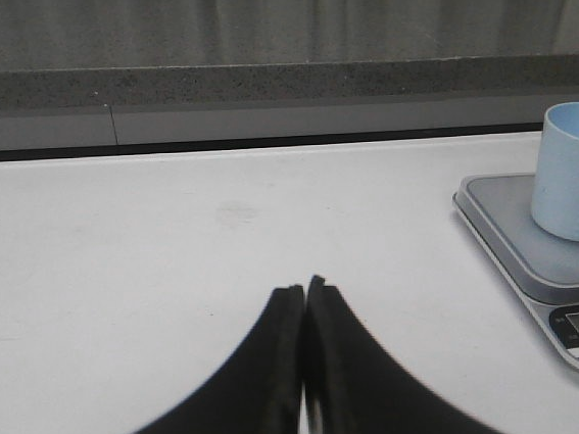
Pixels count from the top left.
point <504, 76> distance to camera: 55.4 centimeters
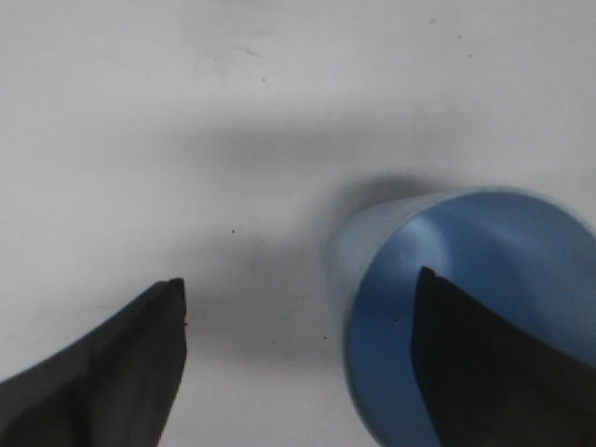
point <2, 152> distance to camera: 17.5 centimeters
